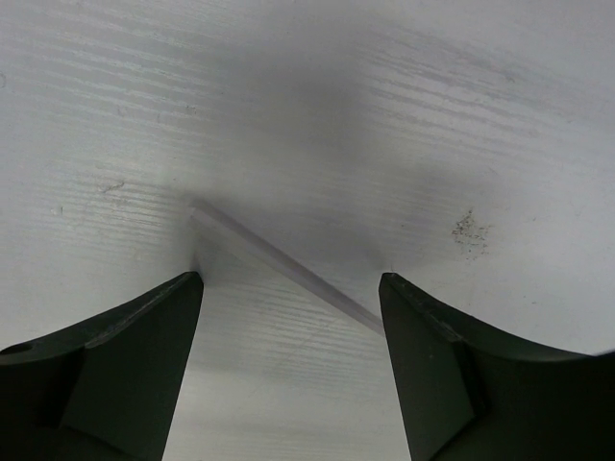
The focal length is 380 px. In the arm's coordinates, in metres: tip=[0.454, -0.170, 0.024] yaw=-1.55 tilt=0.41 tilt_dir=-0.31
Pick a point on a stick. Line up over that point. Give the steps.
Stick: at (282, 265)
Going straight down, the gripper lands at: (289, 275)
Offset right in the picture ~ -0.002 m
Offset up in the picture ~ 0.005 m
Picture right, in the arm's axes = (cos(yaw), sin(yaw)) = (cos(-1.55), sin(-1.55)) = (0.021, -1.000)
Picture up, in the arm's axes = (-sin(yaw), cos(yaw)) = (1.000, 0.021)
Move = offset right * picture right + offset up * picture up = -0.002 * (0.021, -1.000) + 0.005 * (1.000, 0.021) = (0.005, 0.002) m
Goal = tip + move = (0.454, -0.170) + (0.005, 0.002) = (0.459, -0.168) m
Distance to move = sqrt(0.005**2 + 0.002**2) = 0.005 m
Lined up before moving (within 0.02 m)? 0.005 < 0.02, so yes
